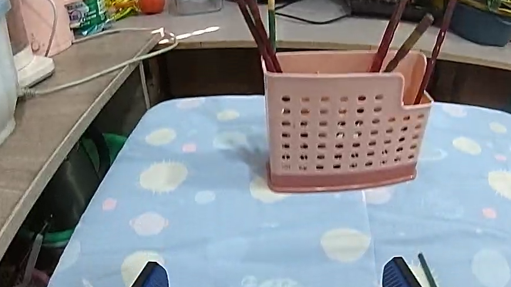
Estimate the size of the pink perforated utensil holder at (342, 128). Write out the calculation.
Physical size ≈ 15.7 cm
Edges: (346, 51), (351, 189)
Apparent size = √((351 - 346)² + (189 - 51)²) = 138 px
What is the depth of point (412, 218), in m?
0.373
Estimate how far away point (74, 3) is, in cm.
71.2
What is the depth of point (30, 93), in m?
0.474
